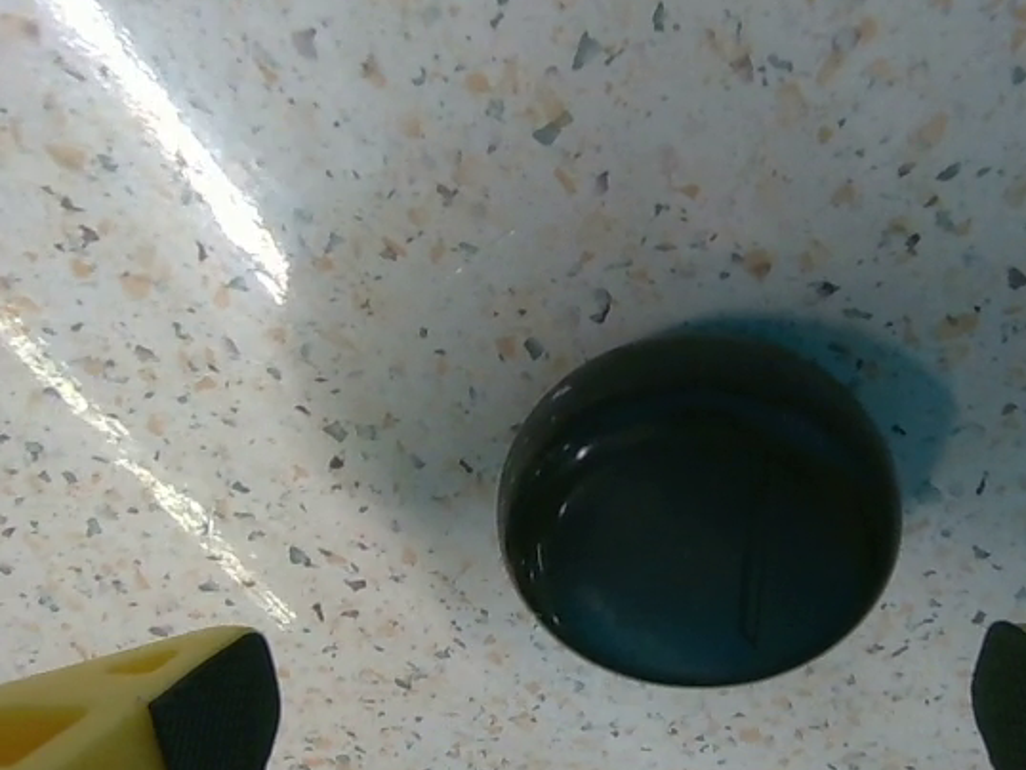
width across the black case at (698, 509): 0.048 m
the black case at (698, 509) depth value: 0.085 m
